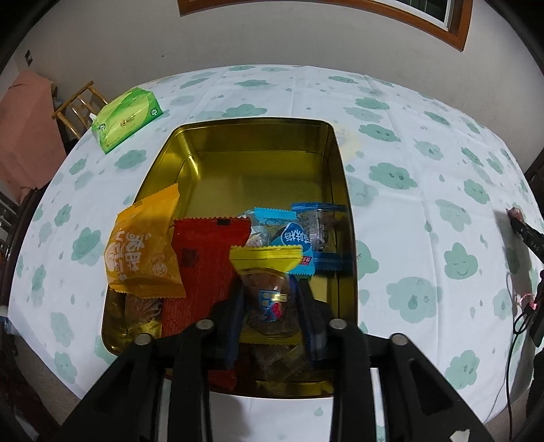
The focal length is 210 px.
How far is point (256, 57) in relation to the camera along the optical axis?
2.758 feet

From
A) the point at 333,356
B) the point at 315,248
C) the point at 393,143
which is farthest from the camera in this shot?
the point at 393,143

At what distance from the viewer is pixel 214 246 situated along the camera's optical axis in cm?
13.1

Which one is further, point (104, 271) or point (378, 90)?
point (378, 90)

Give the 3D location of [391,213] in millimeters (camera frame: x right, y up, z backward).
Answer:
(128, 20, -197)

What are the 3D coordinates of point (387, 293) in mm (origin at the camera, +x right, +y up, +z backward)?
(103, -55, -160)

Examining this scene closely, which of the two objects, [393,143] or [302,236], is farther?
[393,143]

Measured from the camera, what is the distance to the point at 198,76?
1.318 ft

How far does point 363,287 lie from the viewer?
165 millimetres

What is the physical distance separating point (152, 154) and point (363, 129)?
0.315 meters

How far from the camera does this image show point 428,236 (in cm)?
18.2

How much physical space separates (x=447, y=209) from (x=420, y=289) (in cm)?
12.3

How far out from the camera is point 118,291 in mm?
127

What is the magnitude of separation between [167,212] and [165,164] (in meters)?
0.098

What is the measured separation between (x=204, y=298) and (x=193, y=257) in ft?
0.089

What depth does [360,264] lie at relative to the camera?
175 millimetres

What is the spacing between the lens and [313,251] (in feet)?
0.532

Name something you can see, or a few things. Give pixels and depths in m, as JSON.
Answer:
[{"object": "gold tin", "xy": [340, 176], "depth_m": 0.165}, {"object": "yellow-topped snack", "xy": [267, 288], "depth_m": 0.107}]
